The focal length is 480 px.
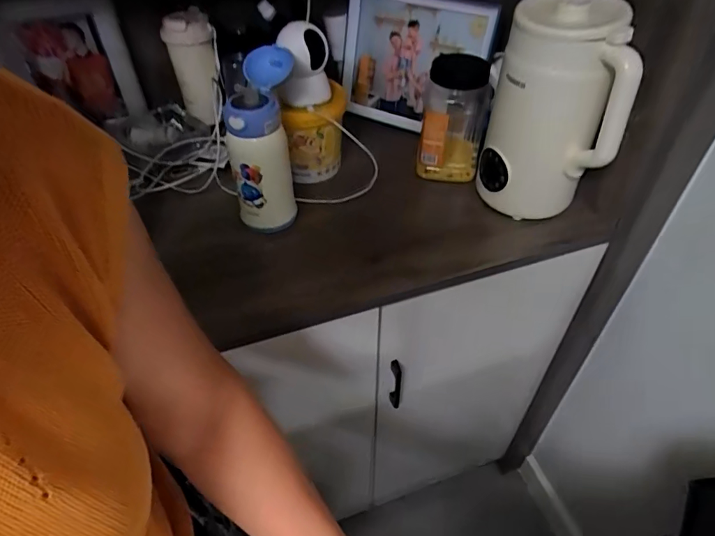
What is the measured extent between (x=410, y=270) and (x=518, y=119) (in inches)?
10.87

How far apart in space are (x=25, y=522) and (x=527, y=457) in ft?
4.34

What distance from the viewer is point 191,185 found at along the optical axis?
0.79 meters

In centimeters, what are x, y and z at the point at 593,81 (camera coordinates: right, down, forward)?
(28.4, -22.5, 58.0)

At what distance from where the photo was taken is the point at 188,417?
0.33m

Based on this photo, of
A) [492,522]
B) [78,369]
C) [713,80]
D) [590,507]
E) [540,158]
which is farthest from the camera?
[492,522]

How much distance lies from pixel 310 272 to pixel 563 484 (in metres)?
0.98

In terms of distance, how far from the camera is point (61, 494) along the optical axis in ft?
0.68

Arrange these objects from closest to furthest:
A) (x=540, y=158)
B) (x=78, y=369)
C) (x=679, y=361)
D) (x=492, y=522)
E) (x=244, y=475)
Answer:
(x=78, y=369) → (x=244, y=475) → (x=540, y=158) → (x=679, y=361) → (x=492, y=522)

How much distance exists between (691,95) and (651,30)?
0.305 feet

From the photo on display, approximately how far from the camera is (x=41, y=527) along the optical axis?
20.1 cm

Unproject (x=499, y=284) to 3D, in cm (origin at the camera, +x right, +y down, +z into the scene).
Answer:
(20.1, 2.4, 68.1)

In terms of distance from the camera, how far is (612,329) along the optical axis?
3.147ft

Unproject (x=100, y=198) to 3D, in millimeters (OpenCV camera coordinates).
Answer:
(-119, -32, 223)

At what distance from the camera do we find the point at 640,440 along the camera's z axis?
39.98 inches

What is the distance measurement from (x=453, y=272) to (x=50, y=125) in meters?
0.53

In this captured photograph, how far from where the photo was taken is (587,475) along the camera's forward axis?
3.774 feet

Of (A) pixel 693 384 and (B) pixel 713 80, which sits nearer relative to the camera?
(B) pixel 713 80

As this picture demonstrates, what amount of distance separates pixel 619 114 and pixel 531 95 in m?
0.11

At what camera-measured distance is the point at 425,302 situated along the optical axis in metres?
0.66

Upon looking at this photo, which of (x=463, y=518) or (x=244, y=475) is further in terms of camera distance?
(x=463, y=518)

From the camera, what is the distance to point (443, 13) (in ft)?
2.76

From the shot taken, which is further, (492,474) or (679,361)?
(492,474)
